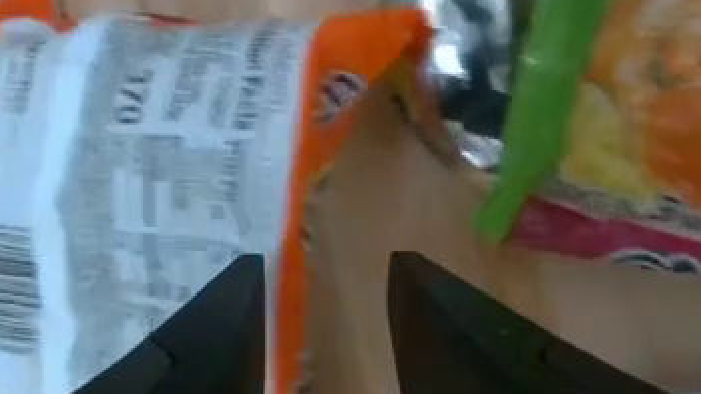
<question>Work out whether the spot at (581, 324) or the spot at (655, 61) is the more distant one.</question>
<answer>The spot at (581, 324).</answer>
<question>camera distance: the spot at (133, 101) less than the spot at (374, 386)?</question>
<answer>Yes.</answer>
<question>How far is the spot at (137, 115) from where the picture was taken? A rough figure will do.</question>
<answer>125 millimetres.</answer>
<question>camera to the spot at (483, 75) distance pls
A rough figure will do.</question>
<answer>140 millimetres.</answer>
<question>Looking at this photo, what's the depth of the spot at (229, 250)? A rough figure will do.</question>
<answer>118 millimetres.</answer>
